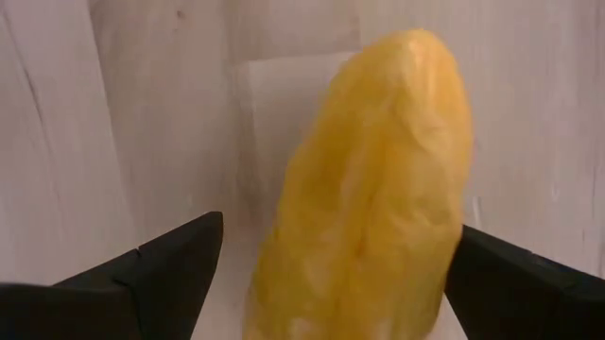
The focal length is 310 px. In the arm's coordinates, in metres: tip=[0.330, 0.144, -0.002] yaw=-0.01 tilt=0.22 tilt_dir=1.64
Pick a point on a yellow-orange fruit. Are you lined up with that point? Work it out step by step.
Yellow-orange fruit: pixel (378, 190)
Spot straight below the gripper: (329, 224)
Error right in the image: about 0.008 m
Error up in the image: about 0.019 m
Image right, in the arm's axes = (cos(yaw), sin(yaw)) = (cos(-0.01), sin(-0.01)) = (1.000, -0.010)
Image up, in the arm's axes = (-sin(yaw), cos(yaw)) = (0.010, 1.000)
Move = error right * image right + error up * image up = 0.008 * (1.000, -0.010) + 0.019 * (0.010, 1.000) = (0.008, 0.019) m
New position = tip + move = (0.330, 0.144) + (0.008, 0.019) = (0.338, 0.163) m
Distance to move = sqrt(0.008^2 + 0.019^2) = 0.021 m
Lined up (within 0.02 m)? 0.021 >= 0.02, so no
